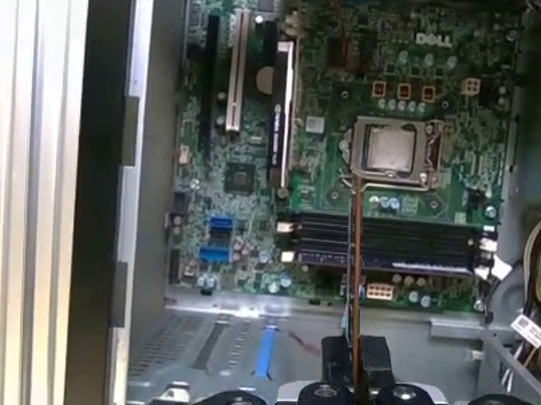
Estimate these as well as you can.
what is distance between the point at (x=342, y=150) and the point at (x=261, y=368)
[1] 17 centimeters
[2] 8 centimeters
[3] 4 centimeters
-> [1]
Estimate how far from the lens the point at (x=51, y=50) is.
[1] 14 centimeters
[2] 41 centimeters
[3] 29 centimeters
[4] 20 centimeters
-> [2]
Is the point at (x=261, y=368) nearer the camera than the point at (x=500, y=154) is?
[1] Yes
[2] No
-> [1]
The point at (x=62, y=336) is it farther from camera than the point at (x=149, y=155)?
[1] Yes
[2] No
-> [1]
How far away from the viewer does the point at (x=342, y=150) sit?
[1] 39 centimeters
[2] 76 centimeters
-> [1]
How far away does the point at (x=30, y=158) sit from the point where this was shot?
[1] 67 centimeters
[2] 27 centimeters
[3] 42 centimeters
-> [3]
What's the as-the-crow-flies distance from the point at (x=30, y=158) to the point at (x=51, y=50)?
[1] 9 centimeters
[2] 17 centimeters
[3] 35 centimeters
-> [1]
